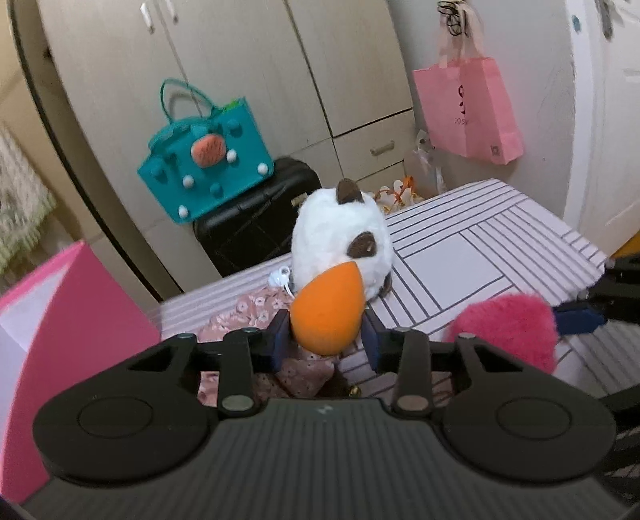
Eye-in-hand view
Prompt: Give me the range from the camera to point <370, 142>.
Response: Close to 1010 mm.

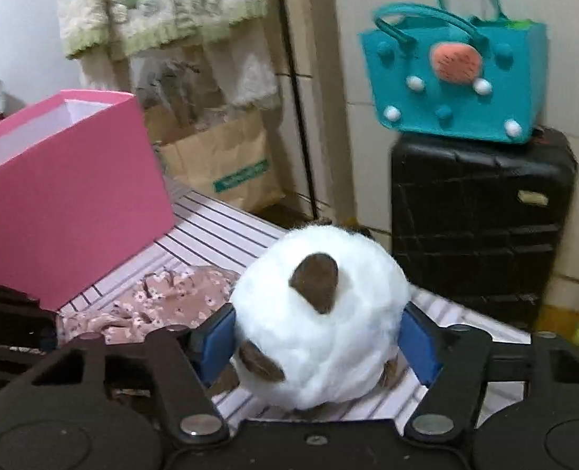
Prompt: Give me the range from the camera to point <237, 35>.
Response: Close to 1045 mm.

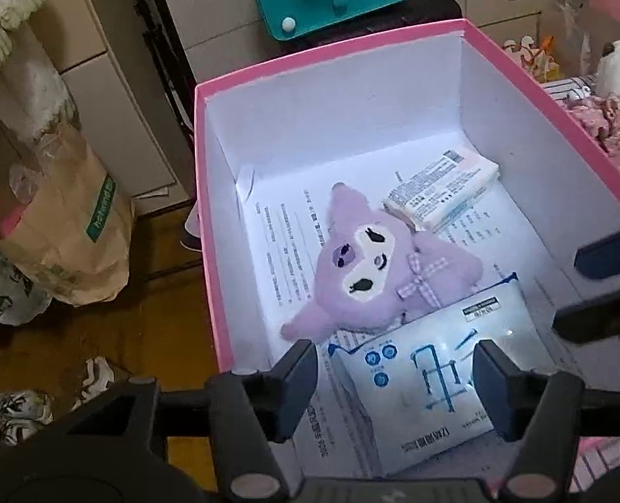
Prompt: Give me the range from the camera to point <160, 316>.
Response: Close to 1176 mm.

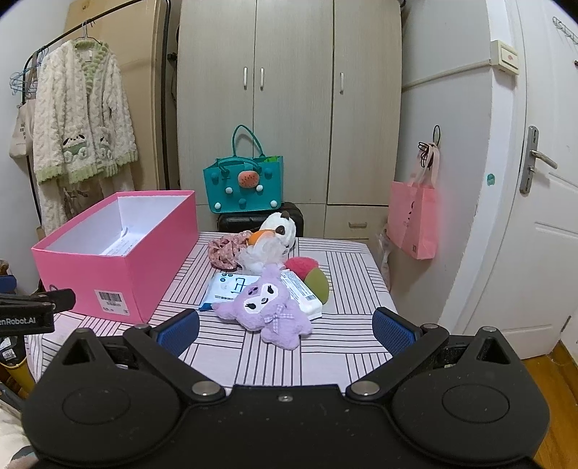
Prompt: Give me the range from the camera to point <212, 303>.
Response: Close to 338 mm.

